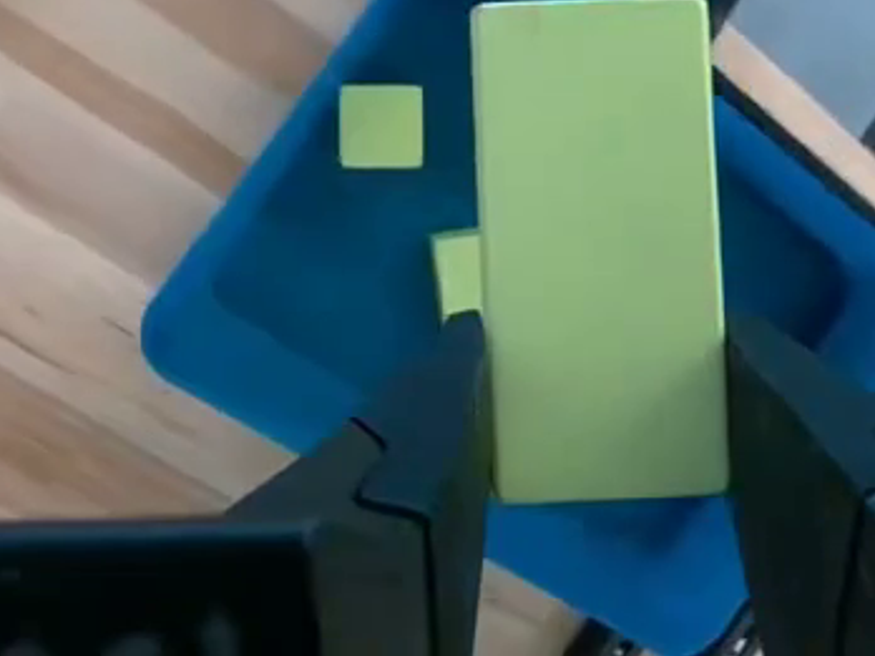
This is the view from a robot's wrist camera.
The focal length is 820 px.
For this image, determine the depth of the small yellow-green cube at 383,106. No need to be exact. I'd estimate 29 centimetres.
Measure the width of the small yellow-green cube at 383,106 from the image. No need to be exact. I'd estimate 3 centimetres.
